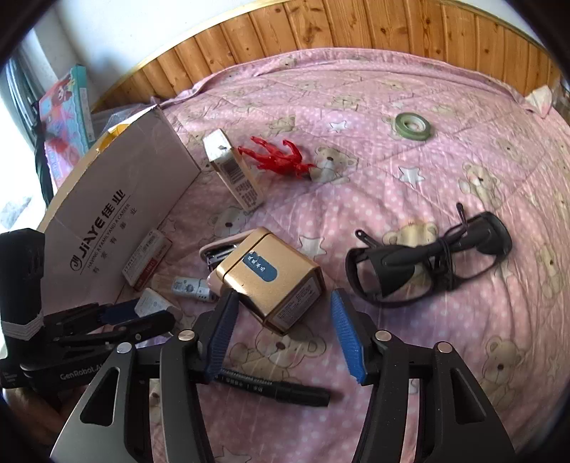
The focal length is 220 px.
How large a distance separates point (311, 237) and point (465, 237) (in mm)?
127

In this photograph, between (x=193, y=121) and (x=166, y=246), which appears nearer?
(x=166, y=246)

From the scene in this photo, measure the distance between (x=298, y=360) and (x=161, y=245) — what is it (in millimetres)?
182

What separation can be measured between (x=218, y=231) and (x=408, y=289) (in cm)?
18.1

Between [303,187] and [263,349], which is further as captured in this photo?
[303,187]

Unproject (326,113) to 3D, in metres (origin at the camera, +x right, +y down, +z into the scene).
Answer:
(0.066, -0.183, 0.288)

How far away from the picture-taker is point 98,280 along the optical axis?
0.603 feet

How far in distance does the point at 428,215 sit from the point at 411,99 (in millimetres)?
254

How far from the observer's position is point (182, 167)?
0.857 feet

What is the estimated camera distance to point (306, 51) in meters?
0.392

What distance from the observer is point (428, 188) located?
0.175 metres

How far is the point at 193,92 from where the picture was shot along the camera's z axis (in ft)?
1.764

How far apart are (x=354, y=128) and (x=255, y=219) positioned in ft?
0.580

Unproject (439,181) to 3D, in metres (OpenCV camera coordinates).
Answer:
(0.158, -0.055, 0.175)

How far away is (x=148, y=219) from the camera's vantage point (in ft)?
0.773

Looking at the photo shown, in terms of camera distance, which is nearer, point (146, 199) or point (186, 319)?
point (186, 319)

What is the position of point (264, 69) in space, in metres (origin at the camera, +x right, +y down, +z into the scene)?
(-0.048, -0.438, 0.454)

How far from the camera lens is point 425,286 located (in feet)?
0.438

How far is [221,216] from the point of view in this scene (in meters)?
0.228

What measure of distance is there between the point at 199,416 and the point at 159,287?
7.43 inches

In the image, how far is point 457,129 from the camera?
0.206 metres

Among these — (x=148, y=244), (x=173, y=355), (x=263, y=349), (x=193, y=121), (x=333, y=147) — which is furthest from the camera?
(x=193, y=121)

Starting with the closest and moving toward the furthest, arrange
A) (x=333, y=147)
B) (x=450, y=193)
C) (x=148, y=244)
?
(x=450, y=193)
(x=148, y=244)
(x=333, y=147)
